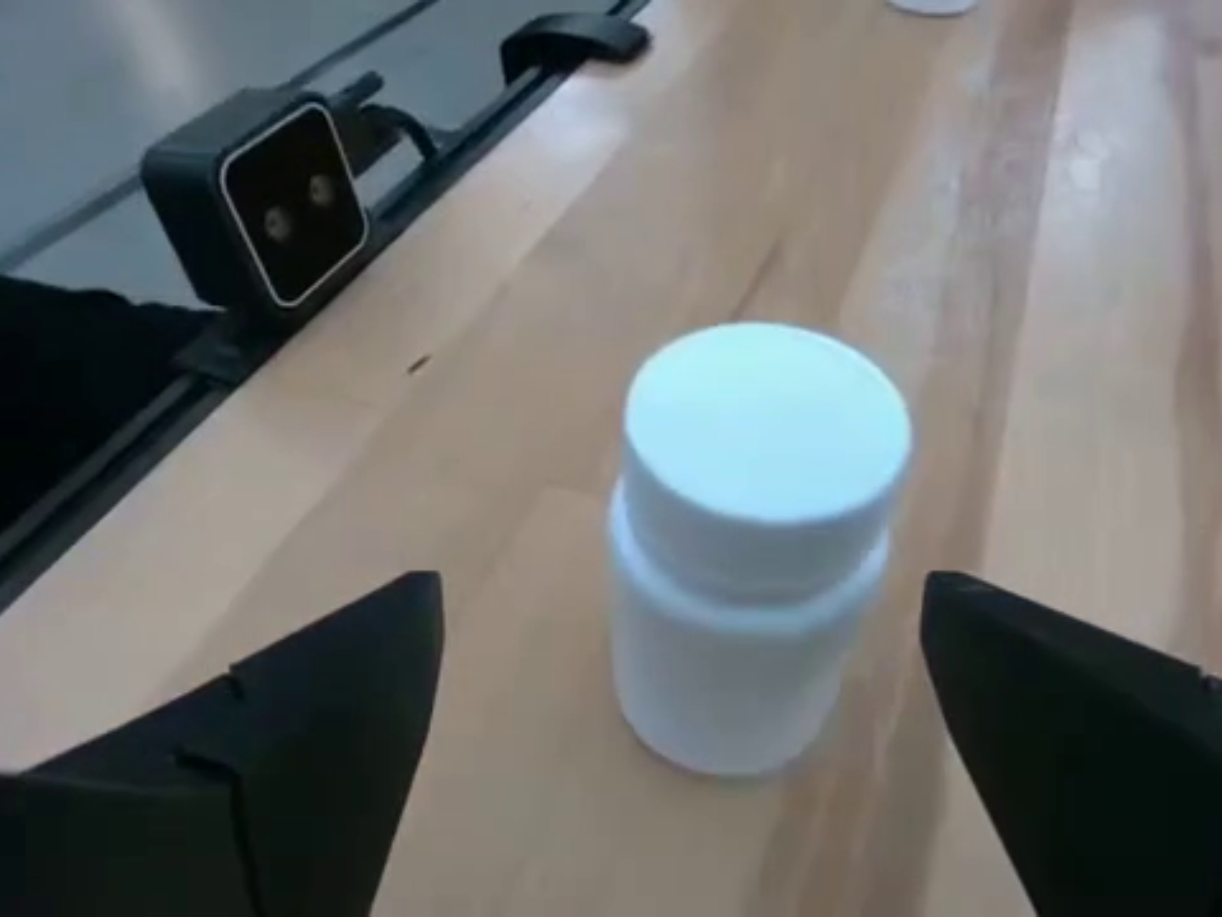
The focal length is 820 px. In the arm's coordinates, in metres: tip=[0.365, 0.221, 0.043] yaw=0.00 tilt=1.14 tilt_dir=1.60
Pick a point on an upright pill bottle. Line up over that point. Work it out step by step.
Upright pill bottle: pixel (757, 541)
Spot straight below the gripper: (678, 603)
Gap right in the image: about 0.009 m
Gap up in the image: about -0.003 m
Image right, in the arm's axes = (cos(yaw), sin(yaw)) = (cos(0.00), sin(0.00)) = (1.000, 0.000)
Image up, in the arm's axes = (-sin(yaw), cos(yaw)) = (0.000, 1.000)
Move = gap right * image right + gap up * image up = 0.009 * (1.000, 0.000) + (-0.003) * (0.000, 1.000) = (0.009, -0.003) m
New position = tip + move = (0.365, 0.221) + (0.009, -0.003) = (0.374, 0.218) m
Length of the move = sqrt(0.009^2 + (-0.003)^2) = 0.009 m
Lined up already (within 0.02 m)? 0.009 < 0.02, so yes
